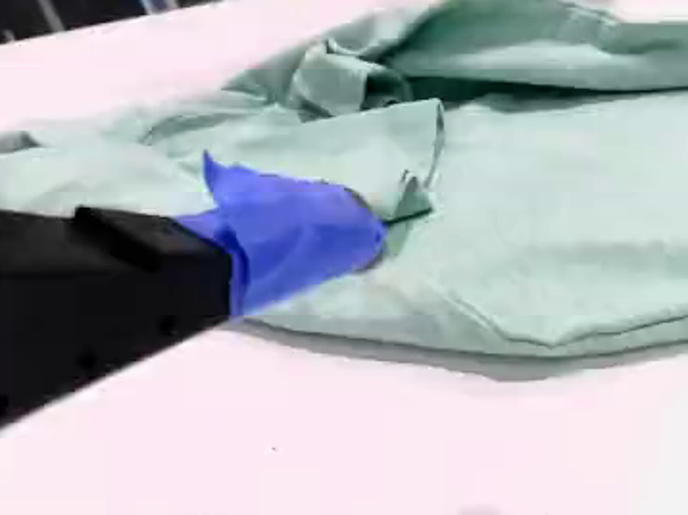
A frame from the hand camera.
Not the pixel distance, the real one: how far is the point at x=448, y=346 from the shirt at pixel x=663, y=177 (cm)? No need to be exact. About 9 cm.
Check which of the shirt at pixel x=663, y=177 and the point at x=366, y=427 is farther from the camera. The shirt at pixel x=663, y=177.
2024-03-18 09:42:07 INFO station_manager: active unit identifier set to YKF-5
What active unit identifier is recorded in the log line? The recorded active unit identifier is YKF-5.
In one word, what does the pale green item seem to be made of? Fabric
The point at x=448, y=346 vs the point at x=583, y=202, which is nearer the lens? The point at x=448, y=346.
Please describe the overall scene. A black gripper arm with a blue covering at its tip extends from the left over a pale green piece of cloth. The cloth is wrinkled and partly folded, and it lies on a plain, very light surface. A dark area is visible in the upper left corner.
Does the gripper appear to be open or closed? It appears closed.
